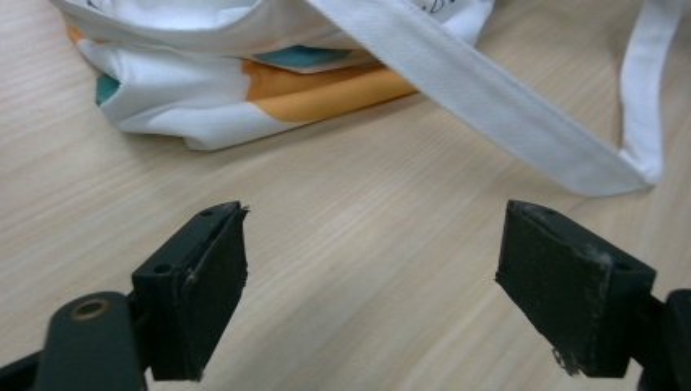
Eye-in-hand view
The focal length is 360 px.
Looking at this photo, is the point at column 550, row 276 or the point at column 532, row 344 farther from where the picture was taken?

The point at column 532, row 344.

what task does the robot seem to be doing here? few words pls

probably picking up or handling a cloth item

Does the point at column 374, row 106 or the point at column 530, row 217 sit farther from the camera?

The point at column 374, row 106.

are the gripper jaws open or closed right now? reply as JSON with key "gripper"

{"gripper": "open"}

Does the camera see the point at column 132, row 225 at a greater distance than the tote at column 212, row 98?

No.

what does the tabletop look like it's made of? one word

wood

